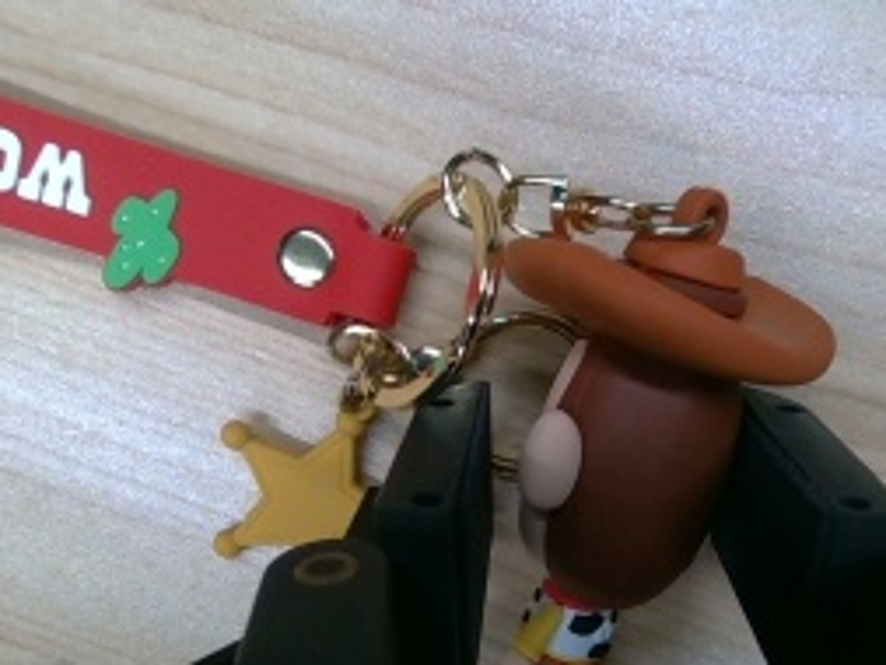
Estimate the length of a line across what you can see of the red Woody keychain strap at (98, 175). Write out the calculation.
Physical size ≈ 1.6 cm
Opposite edges: (77, 246), (112, 133)
Apparent size = √((112 − 77)² + (246 − 133)²) = 118 px
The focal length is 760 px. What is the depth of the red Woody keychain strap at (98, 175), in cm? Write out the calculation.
Distance = focal length × physical size ÷ apparent size = 760 × 1.6 ÷ 118 = 10.3 cm
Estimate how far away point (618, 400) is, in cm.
7.9
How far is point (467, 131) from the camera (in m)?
0.107
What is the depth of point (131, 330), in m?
0.109
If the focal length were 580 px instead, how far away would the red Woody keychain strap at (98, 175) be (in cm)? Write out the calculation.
Distance = focal length × physical size ÷ apparent size = 580 × 1.6 ÷ 118 = 7.9 cm
